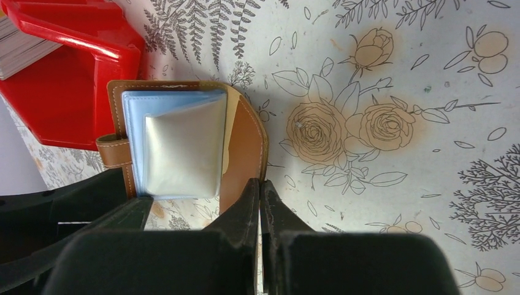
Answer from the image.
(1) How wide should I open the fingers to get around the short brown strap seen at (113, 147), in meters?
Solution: 0.020 meters.
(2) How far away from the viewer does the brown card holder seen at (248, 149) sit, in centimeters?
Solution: 16.4 centimeters.
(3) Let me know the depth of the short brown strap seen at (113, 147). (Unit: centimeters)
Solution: 17.9 centimeters.
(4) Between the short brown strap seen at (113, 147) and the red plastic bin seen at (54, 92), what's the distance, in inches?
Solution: 5.8 inches.
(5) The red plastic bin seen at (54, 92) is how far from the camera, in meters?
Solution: 0.263 meters.
